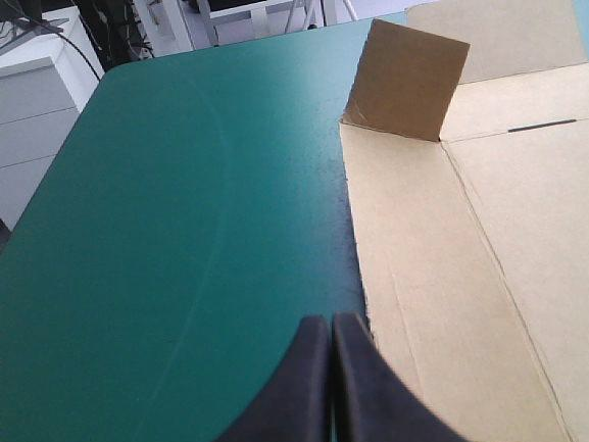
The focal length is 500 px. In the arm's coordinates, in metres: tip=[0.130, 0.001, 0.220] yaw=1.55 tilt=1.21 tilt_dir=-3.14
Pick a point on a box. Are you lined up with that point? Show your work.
Box: at (510, 256)
Where the gripper would land if lowered vertically: below the image
Gap right in the image ≈ 0.118 m
Gap up in the image ≈ 0.173 m
Image right, in the arm's axes = (cos(yaw), sin(yaw)) = (cos(1.55), sin(1.55)) = (0.021, 1.000)
Image up, in the arm's axes = (-sin(yaw), cos(yaw)) = (-1.000, 0.021)
Move = gap right * image right + gap up * image up = 0.118 * (0.021, 1.000) + 0.173 * (-1.000, 0.021) = (-0.171, 0.122) m
New position = tip + move = (0.130, 0.001) + (-0.171, 0.122) = (-0.041, 0.123) m
Length of the move = sqrt((-0.171)^2 + 0.122^2) = 0.210 m
Lined up (within 0.02 m)? 0.210 >= 0.02, so no
